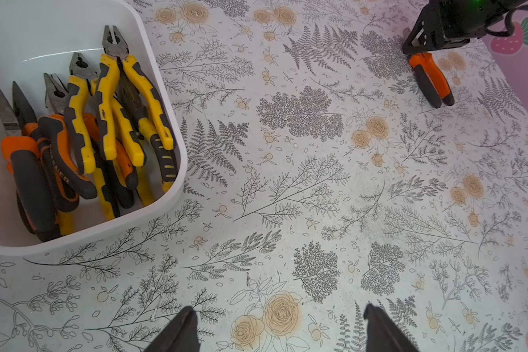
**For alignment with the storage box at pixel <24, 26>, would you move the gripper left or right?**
left

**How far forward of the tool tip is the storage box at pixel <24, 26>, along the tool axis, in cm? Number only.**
22

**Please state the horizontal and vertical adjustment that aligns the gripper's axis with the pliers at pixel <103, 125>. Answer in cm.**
left by 17 / up by 3

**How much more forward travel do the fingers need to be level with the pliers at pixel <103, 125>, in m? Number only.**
0.15

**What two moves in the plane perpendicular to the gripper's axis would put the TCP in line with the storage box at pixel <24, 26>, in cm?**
left by 27 / up by 10

